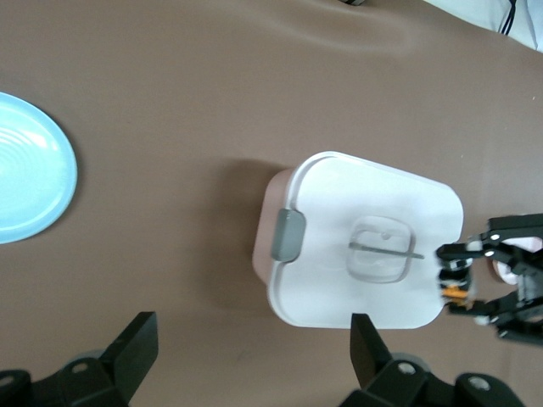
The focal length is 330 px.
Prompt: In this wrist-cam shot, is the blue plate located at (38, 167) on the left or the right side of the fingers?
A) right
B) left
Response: B

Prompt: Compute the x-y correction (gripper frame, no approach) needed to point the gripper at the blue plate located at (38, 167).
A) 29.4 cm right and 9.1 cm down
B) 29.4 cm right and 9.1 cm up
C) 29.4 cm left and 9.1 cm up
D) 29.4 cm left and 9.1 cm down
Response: C

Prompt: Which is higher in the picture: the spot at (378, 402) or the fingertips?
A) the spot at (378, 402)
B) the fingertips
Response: B

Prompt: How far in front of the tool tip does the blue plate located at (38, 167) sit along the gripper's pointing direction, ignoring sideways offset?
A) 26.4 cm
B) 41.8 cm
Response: A

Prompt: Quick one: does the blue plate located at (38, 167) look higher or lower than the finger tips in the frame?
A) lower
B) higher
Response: B

